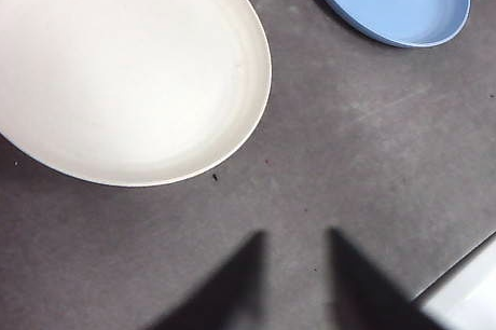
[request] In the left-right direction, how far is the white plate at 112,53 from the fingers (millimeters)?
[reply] 132 mm to the left
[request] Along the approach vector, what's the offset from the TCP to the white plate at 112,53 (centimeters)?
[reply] 24 cm
